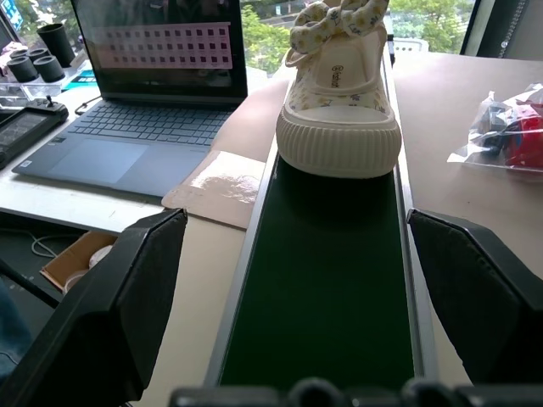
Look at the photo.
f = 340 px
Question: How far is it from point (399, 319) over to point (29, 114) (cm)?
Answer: 74.8

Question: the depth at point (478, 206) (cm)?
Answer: 26.6

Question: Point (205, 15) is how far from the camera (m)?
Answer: 0.483

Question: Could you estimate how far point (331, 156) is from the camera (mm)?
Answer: 213

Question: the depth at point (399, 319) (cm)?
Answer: 14.9

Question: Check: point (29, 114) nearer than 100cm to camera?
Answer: yes

